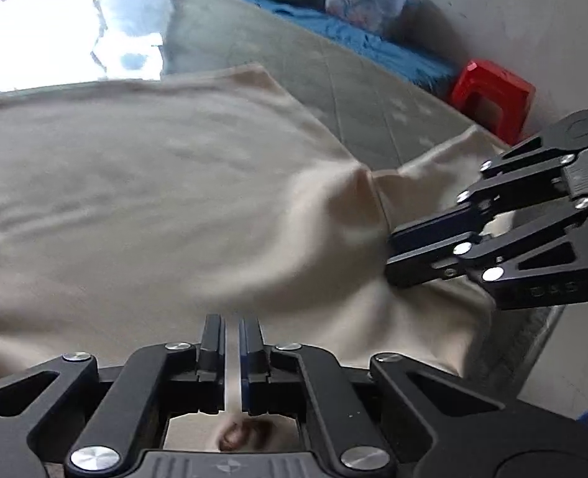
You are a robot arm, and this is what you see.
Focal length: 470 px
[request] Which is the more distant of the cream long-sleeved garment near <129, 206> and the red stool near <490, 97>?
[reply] The red stool.
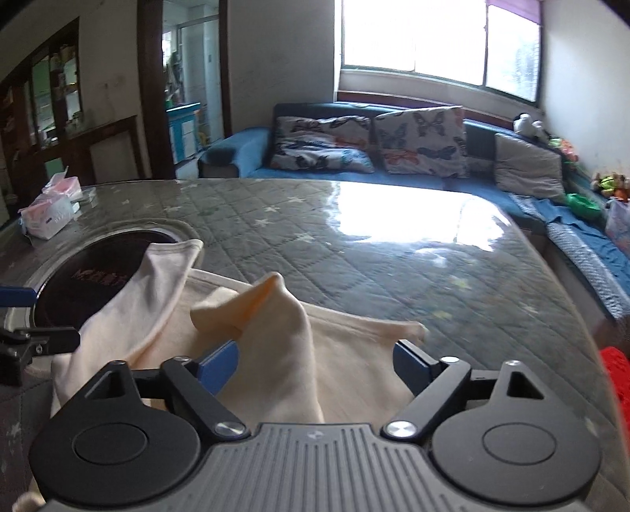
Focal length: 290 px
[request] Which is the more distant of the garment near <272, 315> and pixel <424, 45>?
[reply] Pixel <424, 45>.
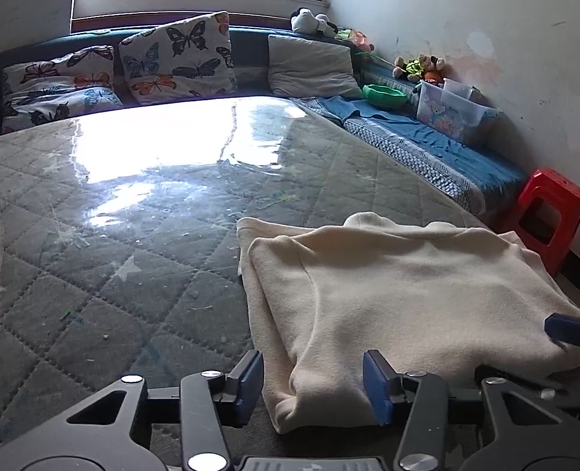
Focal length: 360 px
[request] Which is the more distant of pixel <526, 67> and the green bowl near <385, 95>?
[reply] The green bowl near <385, 95>.
